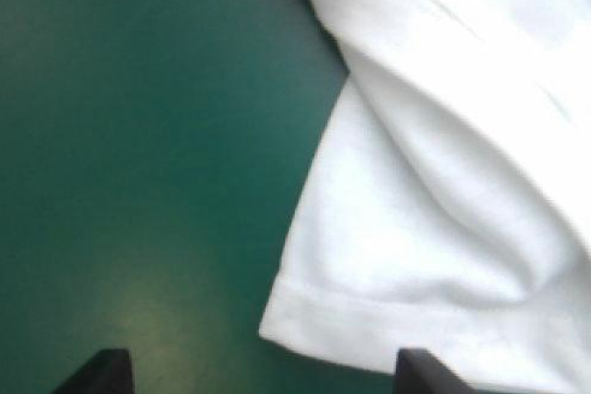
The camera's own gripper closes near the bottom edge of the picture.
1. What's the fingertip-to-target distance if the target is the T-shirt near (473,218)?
79 millimeters.
